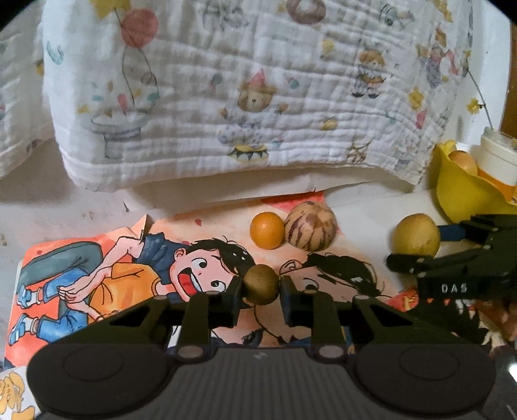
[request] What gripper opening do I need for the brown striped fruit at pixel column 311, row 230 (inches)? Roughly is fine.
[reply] 2in wide.
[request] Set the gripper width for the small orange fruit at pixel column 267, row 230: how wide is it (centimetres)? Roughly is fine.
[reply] Roughly 3cm.
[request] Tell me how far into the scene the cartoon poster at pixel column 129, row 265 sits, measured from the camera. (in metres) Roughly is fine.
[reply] Maybe 0.20m.
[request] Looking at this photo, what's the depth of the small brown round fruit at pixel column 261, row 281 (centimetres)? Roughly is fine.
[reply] Looks like 16cm.
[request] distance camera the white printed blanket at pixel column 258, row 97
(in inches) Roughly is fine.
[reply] 7in or so.
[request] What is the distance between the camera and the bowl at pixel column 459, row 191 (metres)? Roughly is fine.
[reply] Somewhere near 0.24m.
